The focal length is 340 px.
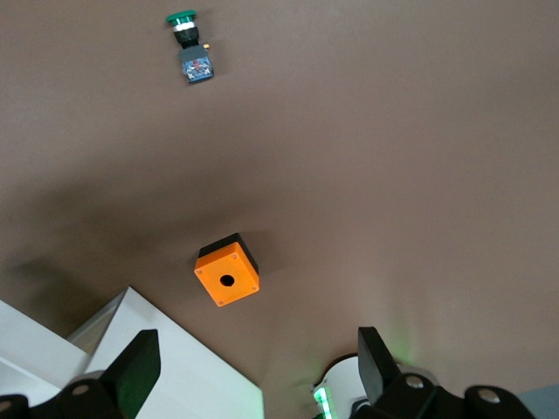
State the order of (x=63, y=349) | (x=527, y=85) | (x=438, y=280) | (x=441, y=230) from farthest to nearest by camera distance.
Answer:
(x=438, y=280), (x=441, y=230), (x=527, y=85), (x=63, y=349)

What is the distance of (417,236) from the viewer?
57.9cm

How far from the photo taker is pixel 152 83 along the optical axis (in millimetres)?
451

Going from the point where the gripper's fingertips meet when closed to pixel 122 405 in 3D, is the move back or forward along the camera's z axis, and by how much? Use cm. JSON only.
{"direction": "back", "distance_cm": 4.8}

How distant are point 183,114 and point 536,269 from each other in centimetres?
67.9

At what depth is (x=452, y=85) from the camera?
47.9 centimetres

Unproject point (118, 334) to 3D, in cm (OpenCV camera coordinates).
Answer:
(-23.4, 17.8, 48.2)

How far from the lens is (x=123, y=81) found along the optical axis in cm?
44.7

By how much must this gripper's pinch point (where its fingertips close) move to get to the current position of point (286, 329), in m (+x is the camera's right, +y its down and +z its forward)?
(0.019, 0.167, 0.481)

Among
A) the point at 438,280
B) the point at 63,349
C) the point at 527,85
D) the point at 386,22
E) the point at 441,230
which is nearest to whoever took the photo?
the point at 63,349

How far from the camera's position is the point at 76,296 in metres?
0.577

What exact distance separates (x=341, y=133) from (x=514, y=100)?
26.1cm

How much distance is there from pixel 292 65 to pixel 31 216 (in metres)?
0.452

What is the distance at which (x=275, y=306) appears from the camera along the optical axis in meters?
0.619

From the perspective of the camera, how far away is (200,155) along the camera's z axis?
49.5cm

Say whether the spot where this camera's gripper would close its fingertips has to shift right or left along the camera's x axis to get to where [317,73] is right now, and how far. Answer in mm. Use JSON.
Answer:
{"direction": "right", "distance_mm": 60}

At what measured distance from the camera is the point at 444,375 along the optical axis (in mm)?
731

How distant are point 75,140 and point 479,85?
582 mm

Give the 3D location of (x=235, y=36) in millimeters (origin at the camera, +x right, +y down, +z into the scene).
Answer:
(-60, -226, 435)

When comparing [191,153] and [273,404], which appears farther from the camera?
[273,404]

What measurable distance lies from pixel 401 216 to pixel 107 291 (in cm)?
51.5

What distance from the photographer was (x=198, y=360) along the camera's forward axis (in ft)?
1.945

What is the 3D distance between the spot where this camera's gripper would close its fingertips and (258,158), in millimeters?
367

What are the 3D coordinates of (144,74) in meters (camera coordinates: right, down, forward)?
(-0.182, -0.181, 0.445)

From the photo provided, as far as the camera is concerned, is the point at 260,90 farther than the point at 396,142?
No

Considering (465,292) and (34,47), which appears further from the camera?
(465,292)

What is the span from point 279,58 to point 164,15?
0.153 meters
